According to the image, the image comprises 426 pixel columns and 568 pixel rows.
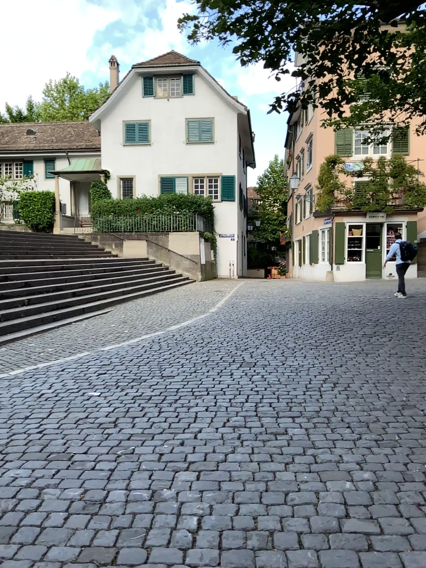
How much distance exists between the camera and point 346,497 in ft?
8.80

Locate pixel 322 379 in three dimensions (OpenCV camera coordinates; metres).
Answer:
(1.13, 1.01, 4.92)

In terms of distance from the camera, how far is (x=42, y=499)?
2.75 meters

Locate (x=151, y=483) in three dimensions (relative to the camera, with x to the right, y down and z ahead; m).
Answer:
(-0.39, 1.23, 2.88)

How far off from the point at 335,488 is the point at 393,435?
0.94 metres

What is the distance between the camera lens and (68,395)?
15.4 feet

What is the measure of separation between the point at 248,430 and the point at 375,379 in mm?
1775

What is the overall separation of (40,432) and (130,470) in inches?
42.2

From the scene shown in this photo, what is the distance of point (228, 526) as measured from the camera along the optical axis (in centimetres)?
243

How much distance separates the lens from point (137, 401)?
14.6 ft

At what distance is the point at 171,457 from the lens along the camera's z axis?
3.25m

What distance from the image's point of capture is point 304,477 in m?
2.93

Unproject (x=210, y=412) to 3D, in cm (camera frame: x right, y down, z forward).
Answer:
(-3, 114, 411)

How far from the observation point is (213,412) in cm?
411

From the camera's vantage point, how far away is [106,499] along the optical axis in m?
2.72
